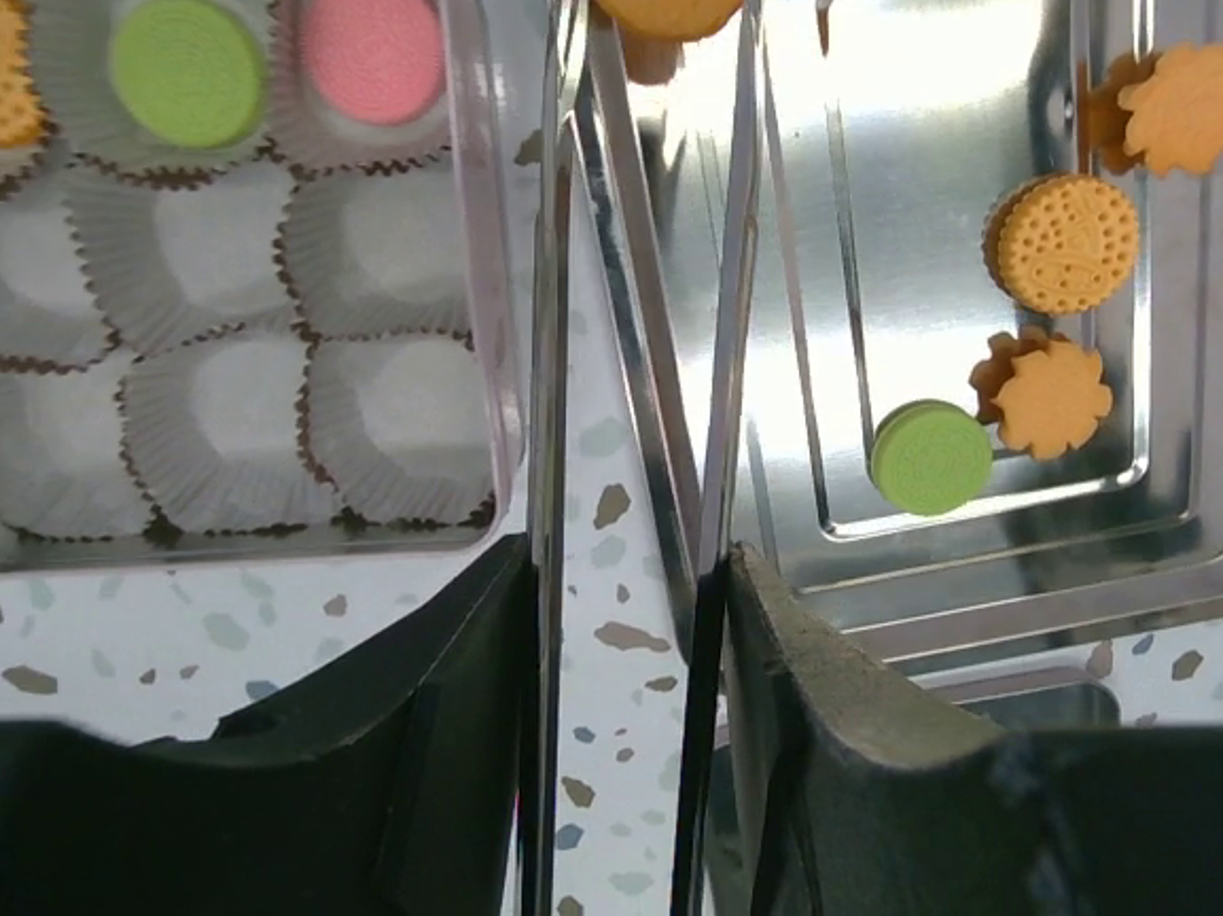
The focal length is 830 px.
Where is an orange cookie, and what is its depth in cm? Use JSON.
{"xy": [1052, 401], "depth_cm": 29.8}
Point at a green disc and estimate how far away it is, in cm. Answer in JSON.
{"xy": [185, 62], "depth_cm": 25.1}
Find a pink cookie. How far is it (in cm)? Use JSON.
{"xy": [374, 56], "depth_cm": 25.5}
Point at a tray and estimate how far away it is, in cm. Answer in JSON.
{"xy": [935, 26], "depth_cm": 27.2}
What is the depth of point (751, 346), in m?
0.303
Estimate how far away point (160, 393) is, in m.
0.271
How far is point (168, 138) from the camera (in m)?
0.258
